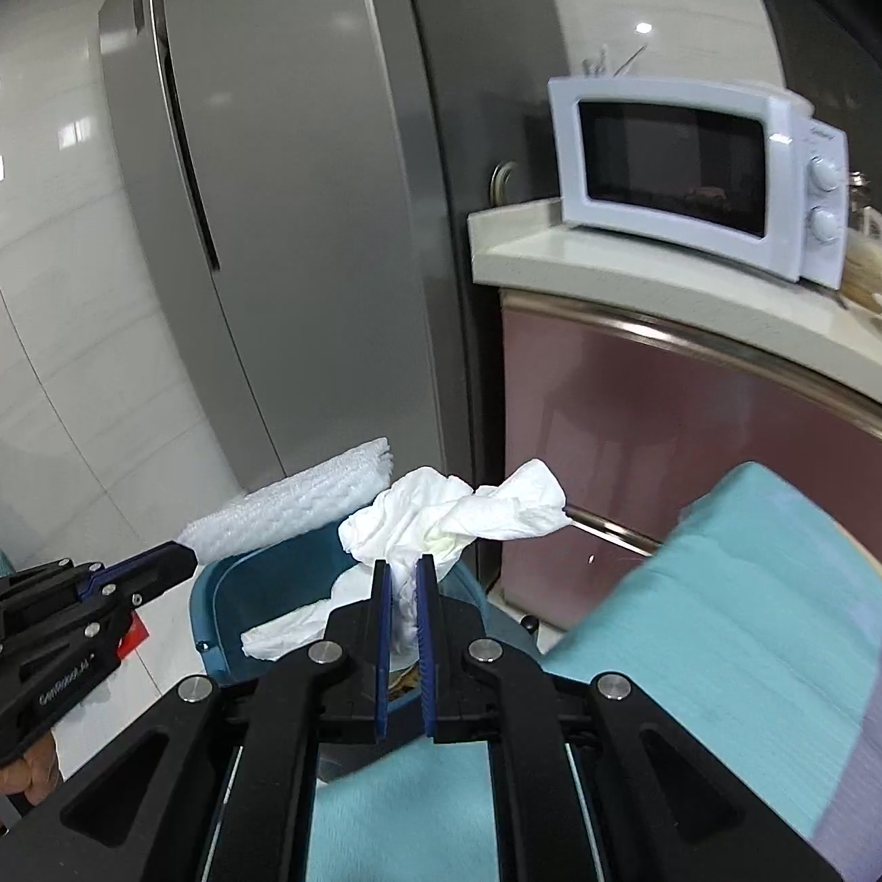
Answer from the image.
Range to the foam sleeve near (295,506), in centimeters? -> About 17.2 cm.
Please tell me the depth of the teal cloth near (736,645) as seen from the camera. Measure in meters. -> It's about 0.147 m away.
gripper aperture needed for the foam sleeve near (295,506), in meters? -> It's about 0.025 m across.
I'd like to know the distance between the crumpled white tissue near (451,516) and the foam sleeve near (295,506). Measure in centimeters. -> I'd say 7.0 cm.
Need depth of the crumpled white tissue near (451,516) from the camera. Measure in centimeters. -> The depth is 13.8 cm.
